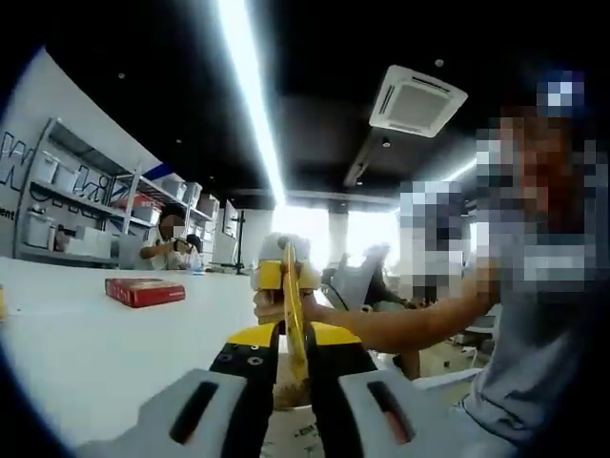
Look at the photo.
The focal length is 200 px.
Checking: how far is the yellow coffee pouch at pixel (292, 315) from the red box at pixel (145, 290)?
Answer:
Measured point to point, the yellow coffee pouch at pixel (292, 315) and the red box at pixel (145, 290) are 48.5 cm apart.
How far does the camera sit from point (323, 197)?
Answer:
Point (323, 197) has a depth from the camera of 493.5 cm.
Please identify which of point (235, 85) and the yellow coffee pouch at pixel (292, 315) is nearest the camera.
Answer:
Between point (235, 85) and the yellow coffee pouch at pixel (292, 315), the one that comes first in depth is the yellow coffee pouch at pixel (292, 315).
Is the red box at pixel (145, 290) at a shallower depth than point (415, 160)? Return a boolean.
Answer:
True
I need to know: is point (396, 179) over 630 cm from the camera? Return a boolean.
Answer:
False
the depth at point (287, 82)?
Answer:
The range from the camera to point (287, 82) is 173.5 cm.
